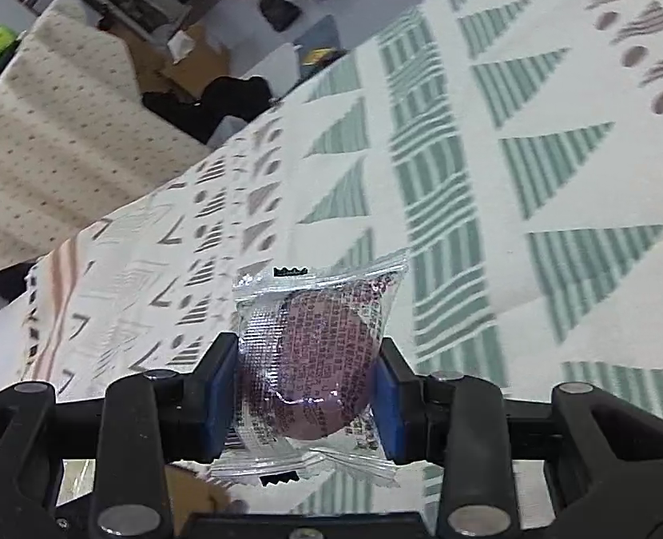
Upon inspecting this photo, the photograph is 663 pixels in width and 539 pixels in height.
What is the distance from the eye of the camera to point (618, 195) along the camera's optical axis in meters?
0.288

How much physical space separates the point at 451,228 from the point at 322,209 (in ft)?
0.453

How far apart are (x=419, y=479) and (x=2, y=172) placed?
84.0cm

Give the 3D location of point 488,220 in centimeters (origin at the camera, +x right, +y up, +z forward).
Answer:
(9.3, 2.8, 34.6)

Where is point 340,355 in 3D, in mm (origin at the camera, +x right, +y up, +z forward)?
(2, -19, 130)

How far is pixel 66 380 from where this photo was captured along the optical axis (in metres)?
0.671

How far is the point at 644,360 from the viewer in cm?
24.0

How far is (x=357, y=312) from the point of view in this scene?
131mm

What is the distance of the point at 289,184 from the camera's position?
0.528 m

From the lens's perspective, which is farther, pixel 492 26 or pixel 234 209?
pixel 234 209

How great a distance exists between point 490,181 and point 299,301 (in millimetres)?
258

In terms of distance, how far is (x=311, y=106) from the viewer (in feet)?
1.879

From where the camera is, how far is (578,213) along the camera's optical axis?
11.90 inches

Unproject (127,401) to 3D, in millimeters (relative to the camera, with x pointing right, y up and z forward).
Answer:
(-31, -21, 87)

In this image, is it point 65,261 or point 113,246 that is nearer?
point 113,246

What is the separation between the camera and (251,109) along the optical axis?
1652mm

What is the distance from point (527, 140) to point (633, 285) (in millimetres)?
130

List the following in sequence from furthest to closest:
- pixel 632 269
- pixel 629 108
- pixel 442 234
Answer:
pixel 442 234
pixel 629 108
pixel 632 269

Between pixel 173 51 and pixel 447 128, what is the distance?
193.9 centimetres

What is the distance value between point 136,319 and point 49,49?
1.804 ft

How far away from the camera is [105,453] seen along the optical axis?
2.80 inches

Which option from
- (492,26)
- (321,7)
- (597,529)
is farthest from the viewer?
(321,7)

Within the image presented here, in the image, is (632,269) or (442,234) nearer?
(632,269)
